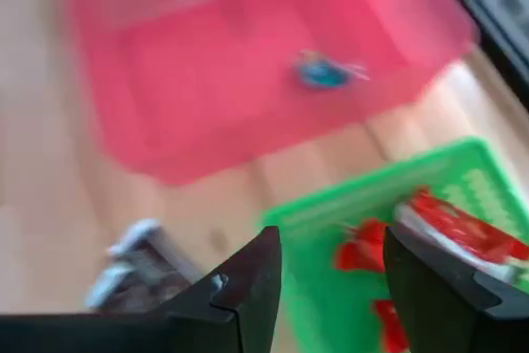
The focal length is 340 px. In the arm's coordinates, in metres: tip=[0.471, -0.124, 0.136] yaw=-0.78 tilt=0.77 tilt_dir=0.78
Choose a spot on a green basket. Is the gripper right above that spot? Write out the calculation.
Green basket: pixel (327, 293)
Spot straight below the gripper: (323, 291)
Error right in the image ≈ 0.004 m
Error up in the image ≈ -0.002 m
Image right, in the arm's axes = (cos(yaw), sin(yaw)) = (cos(-0.78), sin(-0.78)) = (0.711, -0.703)
Image up, in the arm's axes = (-sin(yaw), cos(yaw)) = (0.703, 0.711)
Move = error right × image right + error up × image up = 0.004 × (0.711, -0.703) + (-0.002) × (0.703, 0.711) = (0.001, -0.004) m
Target = tip + move = (0.471, -0.124) + (0.001, -0.004) = (0.472, -0.128) m
Distance to move = √(0.001² + (-0.004)²) = 0.004 m
Lined up (within 0.02 m)? 0.004 < 0.02, so yes
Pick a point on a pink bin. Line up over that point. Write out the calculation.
Pink bin: pixel (204, 103)
Spot straight below the gripper: (323, 291)
Error right in the image ≈ -0.095 m
Error up in the image ≈ 0.145 m
Image right, in the arm's axes = (cos(yaw), sin(yaw)) = (cos(-0.78), sin(-0.78)) = (0.711, -0.703)
Image up, in the arm's axes = (-sin(yaw), cos(yaw)) = (0.703, 0.711)
Move = error right × image right + error up × image up = -0.095 × (0.711, -0.703) + 0.145 × (0.703, 0.711) = (0.034, 0.170) m
Target = tip + move = (0.471, -0.124) + (0.034, 0.170) = (0.505, 0.046) m
Distance to move = √(0.034² + 0.170²) = 0.173 m
Already lined up (within 0.02 m)? 0.173 ≥ 0.02, so no
